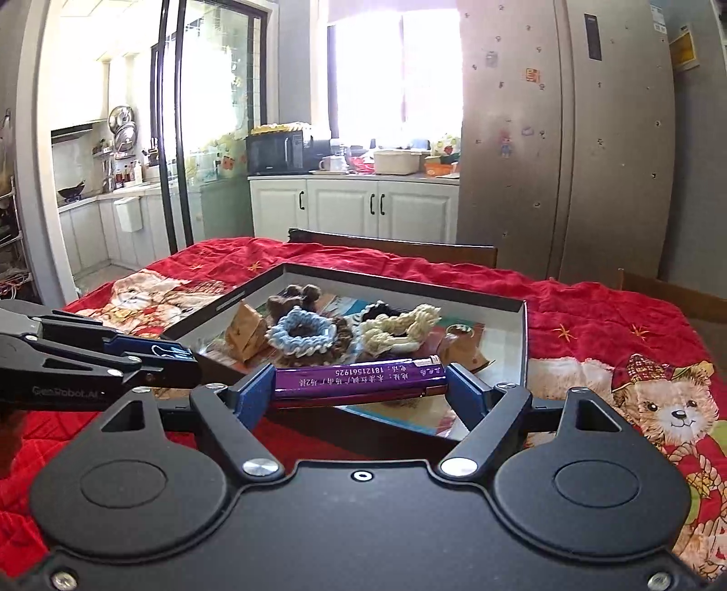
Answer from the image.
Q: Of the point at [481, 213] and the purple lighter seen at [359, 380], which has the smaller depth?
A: purple lighter seen at [359, 380]
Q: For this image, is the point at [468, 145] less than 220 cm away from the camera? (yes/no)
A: yes
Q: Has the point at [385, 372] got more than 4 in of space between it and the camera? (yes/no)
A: yes
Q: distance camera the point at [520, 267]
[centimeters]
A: 124.1
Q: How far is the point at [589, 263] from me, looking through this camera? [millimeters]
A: 1106
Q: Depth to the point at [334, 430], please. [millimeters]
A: 215
